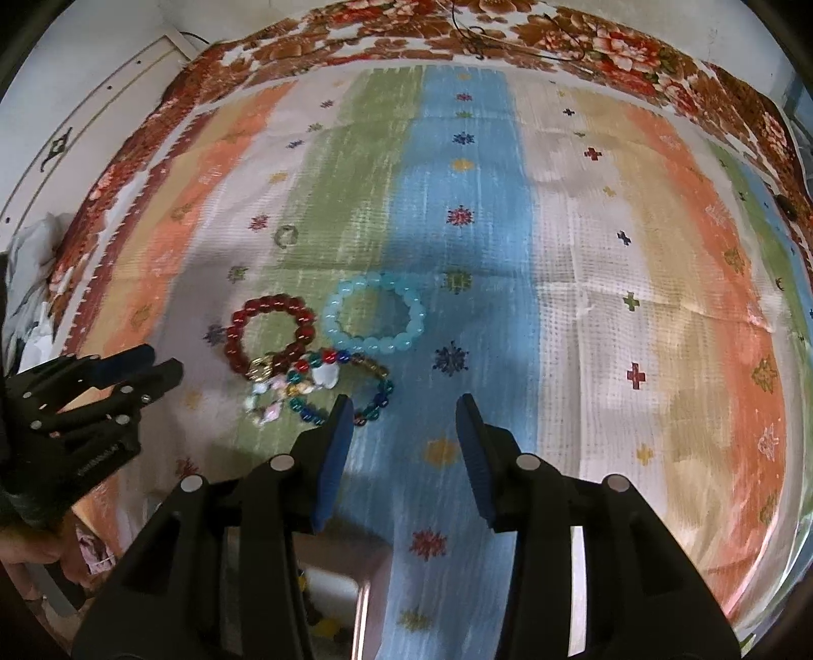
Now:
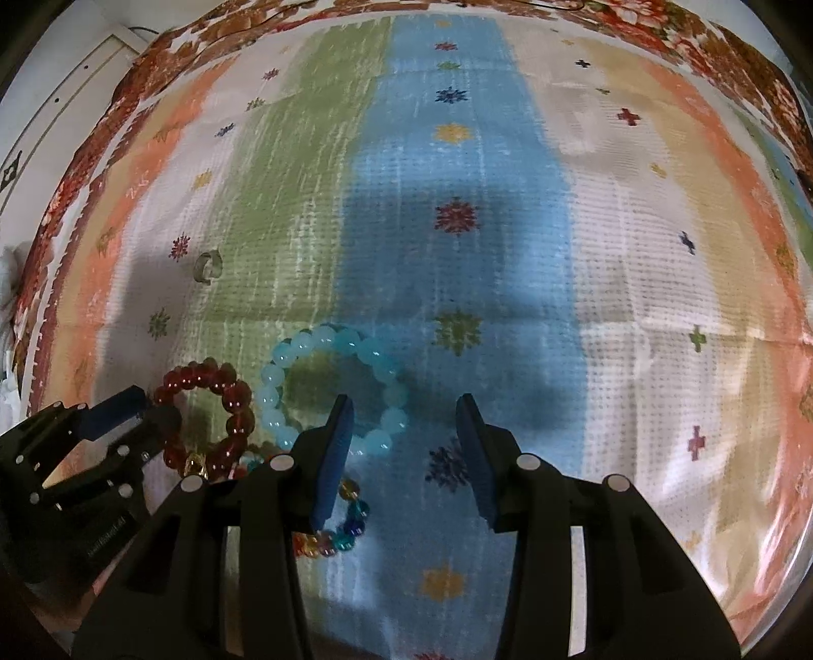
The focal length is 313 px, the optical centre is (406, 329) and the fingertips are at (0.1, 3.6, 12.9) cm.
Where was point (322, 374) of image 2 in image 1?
[370, 302]
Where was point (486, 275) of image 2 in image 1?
[477, 251]
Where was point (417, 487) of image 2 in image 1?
[427, 373]
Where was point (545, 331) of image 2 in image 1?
[512, 284]
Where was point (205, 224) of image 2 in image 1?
[282, 208]
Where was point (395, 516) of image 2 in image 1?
[410, 394]
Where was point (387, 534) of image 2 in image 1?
[404, 409]
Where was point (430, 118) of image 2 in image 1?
[448, 154]
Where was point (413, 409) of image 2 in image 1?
[427, 322]
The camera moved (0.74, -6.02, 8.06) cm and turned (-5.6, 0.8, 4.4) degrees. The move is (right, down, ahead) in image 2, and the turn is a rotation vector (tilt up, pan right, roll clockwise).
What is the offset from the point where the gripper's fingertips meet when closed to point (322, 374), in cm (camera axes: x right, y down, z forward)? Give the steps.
In image 1: (370, 302)
Lens distortion: small
Corrected for the turn = (370, 302) rotated by (5.6, -0.8, -4.4) degrees = (362, 274)
Disparity in y = 274 - 374 = -100 px
Pixels from centre = 274 - 329 = -55 px
Depth = (focal length · move down - pixels from centre · move ahead) / disparity = (313 · (-6.02) - (-55) · 8.06) / (-100) = (-1884.26 - (-443.3)) / (-100) = -1440.96 / (-100) = 14.4 cm
Right of the camera ≈ -4.0 cm
Down from the camera ≈ 2.2 cm
From the fingertips = (right, down, depth) - fingertips = (-4.0, 2.2, 14.4) - (0.1, 3.6, 12.9) = (-4.1, -1.4, 1.5) cm
Is that point where the fingertips would close? no
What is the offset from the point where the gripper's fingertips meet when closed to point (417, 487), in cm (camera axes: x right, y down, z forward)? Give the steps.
In image 1: (427, 373)
Lens distortion: too large to triangulate
Depth ≈ 12.2 cm
Right of the camera ≈ 0.5 cm
Down from the camera ≈ 6.8 cm
From the fingertips = (right, down, depth) - fingertips = (0.5, 6.8, 12.2) - (0.1, 3.6, 12.9) = (0.4, 3.2, -0.7) cm
Is that point where the fingertips would close? no
